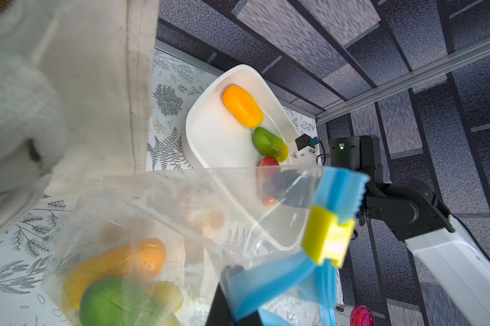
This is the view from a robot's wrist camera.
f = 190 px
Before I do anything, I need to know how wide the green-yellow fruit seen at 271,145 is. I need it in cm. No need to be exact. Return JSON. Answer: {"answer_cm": 6}
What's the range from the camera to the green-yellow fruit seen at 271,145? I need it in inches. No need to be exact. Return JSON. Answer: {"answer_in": 19}
